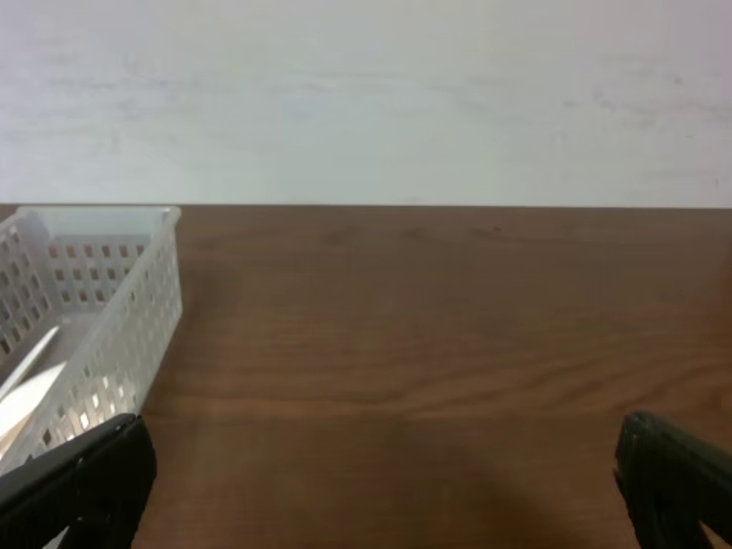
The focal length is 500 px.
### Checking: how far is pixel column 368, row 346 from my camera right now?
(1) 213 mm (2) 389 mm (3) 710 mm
2

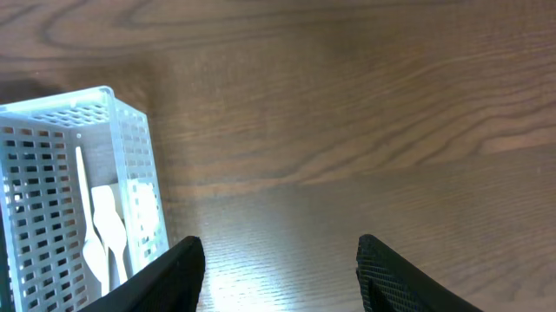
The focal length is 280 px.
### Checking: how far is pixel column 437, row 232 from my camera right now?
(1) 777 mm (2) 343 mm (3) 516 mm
2

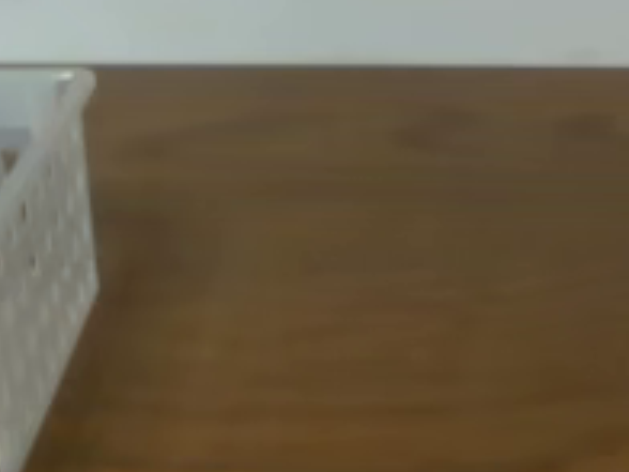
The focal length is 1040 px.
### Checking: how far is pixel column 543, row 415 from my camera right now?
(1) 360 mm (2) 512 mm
1

